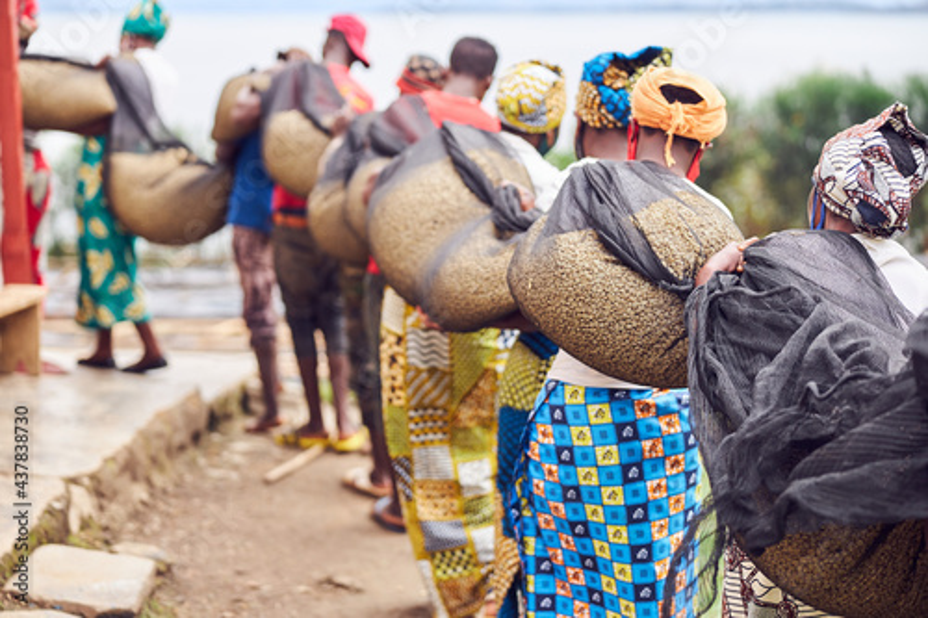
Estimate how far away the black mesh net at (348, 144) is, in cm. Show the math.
Endpoints: (371, 111), (328, 181)
Physical size ≈ 30.9 cm
Apparent size = √((371 − 328)² + (181 − 111)²) = 82 px
Focal length ≈ 1020 px
Distance = focal length × physical size ÷ apparent size = 1020 × 30.9 ÷ 82 = 384.4 cm
